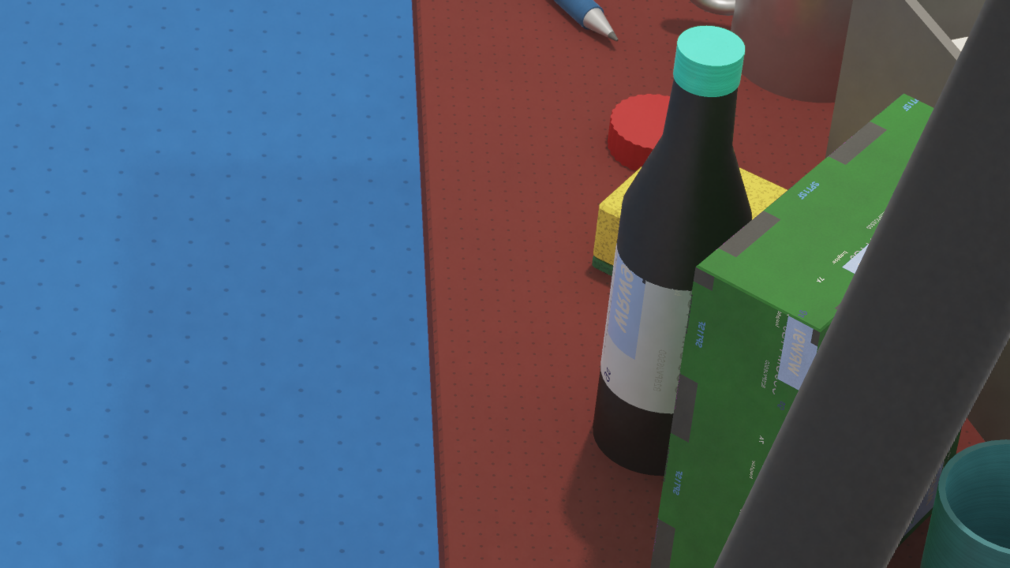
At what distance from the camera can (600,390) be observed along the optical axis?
5.504ft

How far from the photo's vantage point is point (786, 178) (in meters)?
1.868

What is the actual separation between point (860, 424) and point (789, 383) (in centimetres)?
28.7

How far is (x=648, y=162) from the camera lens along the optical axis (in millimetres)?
1599

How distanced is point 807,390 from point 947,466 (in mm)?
377

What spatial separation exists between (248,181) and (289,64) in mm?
188

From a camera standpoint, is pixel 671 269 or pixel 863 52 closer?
pixel 671 269

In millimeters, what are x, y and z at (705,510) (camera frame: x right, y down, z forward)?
(88, 99, 1539)

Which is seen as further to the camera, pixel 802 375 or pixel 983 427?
pixel 983 427

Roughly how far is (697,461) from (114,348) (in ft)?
5.251

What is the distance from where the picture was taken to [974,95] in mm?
1084

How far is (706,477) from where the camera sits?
1528 millimetres

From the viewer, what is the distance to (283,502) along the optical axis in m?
2.939

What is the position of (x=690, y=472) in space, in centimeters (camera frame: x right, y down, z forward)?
(8.1, 8.2, 153.3)

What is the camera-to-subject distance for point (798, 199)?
1.509m

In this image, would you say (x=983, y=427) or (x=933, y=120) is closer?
(x=933, y=120)

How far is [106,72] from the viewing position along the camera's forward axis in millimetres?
3376

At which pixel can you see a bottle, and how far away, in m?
(667, 248), 1.594 m
